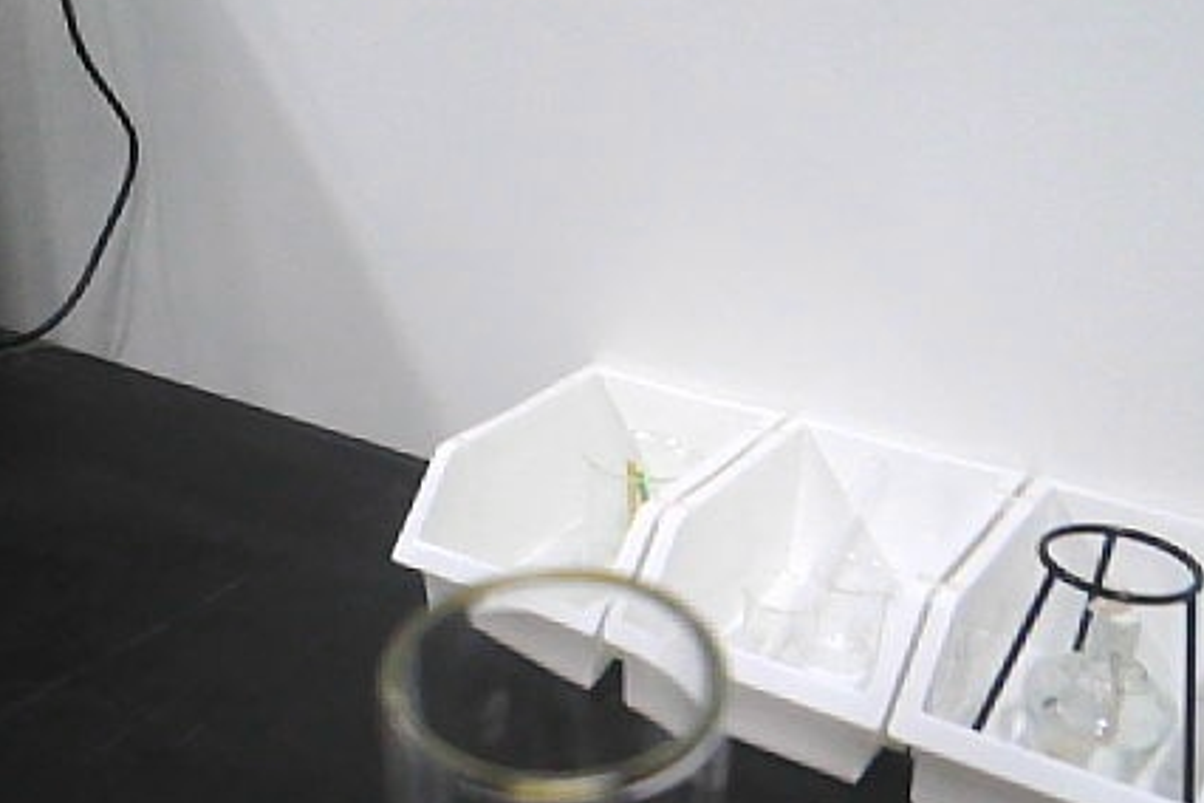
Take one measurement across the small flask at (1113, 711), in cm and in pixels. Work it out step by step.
Real size ≈ 7.2 cm
Endpoints: (1056, 654), (1152, 750)
Size in the image = √((1152 − 1056)² + (750 − 654)²) = 136 px
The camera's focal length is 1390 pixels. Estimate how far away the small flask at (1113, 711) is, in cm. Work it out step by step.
Distance = focal length × real size ÷ size in the image = 1390 × 7.2 ÷ 136 = 73.6 cm
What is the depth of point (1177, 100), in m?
0.74
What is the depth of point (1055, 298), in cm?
81.6
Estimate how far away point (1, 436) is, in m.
1.13
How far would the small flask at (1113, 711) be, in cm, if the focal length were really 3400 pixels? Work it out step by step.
Distance = focal length × real size ÷ size in the image = 3400 × 7.2 ÷ 136 = 180.0 cm
